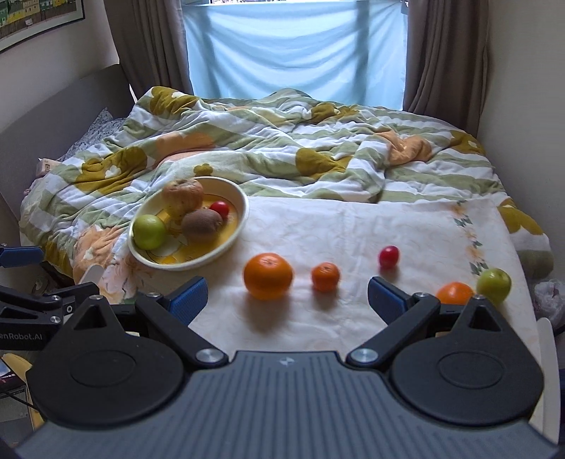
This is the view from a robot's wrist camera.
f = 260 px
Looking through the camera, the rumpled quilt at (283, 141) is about 85.3 cm away.
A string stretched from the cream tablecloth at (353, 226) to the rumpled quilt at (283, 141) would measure 55.1 cm.
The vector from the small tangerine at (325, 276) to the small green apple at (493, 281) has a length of 21.9 cm.
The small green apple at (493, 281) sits 24.2 cm from the camera.
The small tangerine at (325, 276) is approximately 3.3 cm in width.
